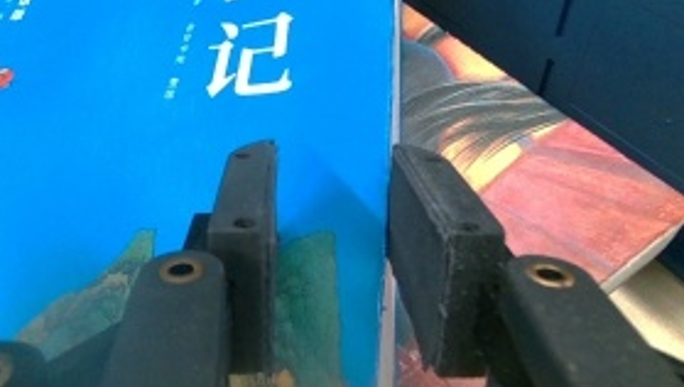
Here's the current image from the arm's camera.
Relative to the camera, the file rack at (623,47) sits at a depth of 162 millimeters.
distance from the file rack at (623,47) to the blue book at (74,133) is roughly 156 millimeters
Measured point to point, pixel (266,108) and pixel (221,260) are 52 millimeters apart.
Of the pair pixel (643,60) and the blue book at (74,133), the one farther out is pixel (643,60).
